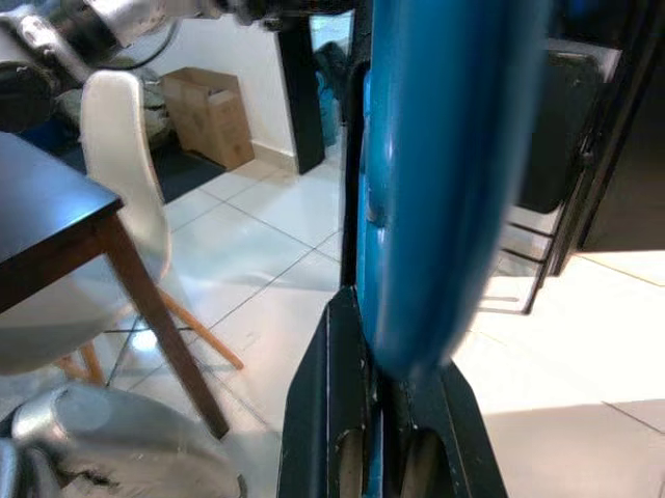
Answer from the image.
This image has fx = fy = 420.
Where along the depth axis is point 443,321, counting from the camera in cm? Tell me briefly.
Answer: The range from the camera to point 443,321 is 8.2 cm.
How far is point 409,280 from where the picture was taken in cm? Tell me briefly.
Answer: The distance between the lens and point 409,280 is 8.0 cm.
At what distance from the camera does point 160,242 appear in cm? Tell me briefly.
Answer: Point 160,242 lies at roughly 86.5 cm from the camera.
Which lies at the greater depth: point 446,265 or point 133,248? Tell me briefly.
Answer: Of point 446,265 and point 133,248, the one farther from the camera is point 133,248.
the depth at point 92,64 in cm? Tell me briefly.
Answer: The distance between the lens and point 92,64 is 34.2 cm.
What's the camera depth reading for point 553,238 in cm? Tell me briefly.
Answer: From the viewpoint of this photo, point 553,238 is 99.2 cm away.
How far do you reckon point 443,321 is from point 92,64 in cm? Tell me briefly.
Answer: The straight-line distance between point 443,321 and point 92,64 is 37.5 cm.
